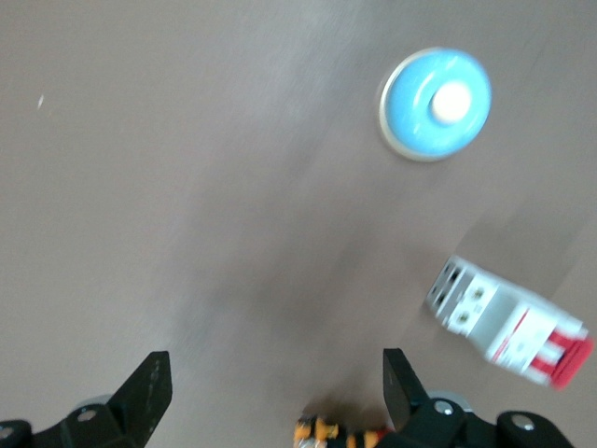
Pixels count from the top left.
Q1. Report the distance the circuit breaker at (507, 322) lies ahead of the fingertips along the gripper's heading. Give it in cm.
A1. 3.5 cm

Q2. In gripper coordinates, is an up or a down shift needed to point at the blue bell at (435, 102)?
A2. up

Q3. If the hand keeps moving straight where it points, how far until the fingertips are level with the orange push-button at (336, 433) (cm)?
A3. 9.1 cm

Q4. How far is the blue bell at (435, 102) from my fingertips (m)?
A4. 0.155 m

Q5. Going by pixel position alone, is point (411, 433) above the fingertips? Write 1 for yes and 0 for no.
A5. 0

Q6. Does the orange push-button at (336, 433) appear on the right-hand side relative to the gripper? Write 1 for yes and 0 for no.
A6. 1

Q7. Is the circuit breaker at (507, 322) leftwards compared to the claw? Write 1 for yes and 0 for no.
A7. 0

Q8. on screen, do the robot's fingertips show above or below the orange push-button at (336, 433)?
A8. above

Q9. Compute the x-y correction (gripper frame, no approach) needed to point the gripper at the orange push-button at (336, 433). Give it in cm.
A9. right 3.8 cm and down 10.7 cm

